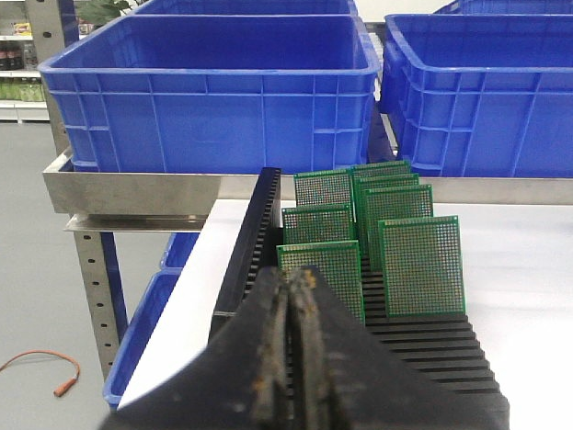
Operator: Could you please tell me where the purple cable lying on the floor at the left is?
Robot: The cable on the floor at the left is actually orange, and it lies near the metal post.
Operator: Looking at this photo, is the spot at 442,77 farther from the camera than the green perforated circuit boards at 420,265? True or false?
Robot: True.
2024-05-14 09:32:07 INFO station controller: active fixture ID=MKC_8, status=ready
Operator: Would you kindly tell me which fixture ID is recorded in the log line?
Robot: MKC_8
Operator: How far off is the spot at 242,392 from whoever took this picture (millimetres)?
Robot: 63
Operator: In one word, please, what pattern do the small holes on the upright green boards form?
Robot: Grid
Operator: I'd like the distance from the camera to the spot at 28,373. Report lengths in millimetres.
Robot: 1339
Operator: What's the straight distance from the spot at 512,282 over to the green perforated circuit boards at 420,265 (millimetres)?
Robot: 154
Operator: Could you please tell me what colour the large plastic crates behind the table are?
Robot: They are blue.
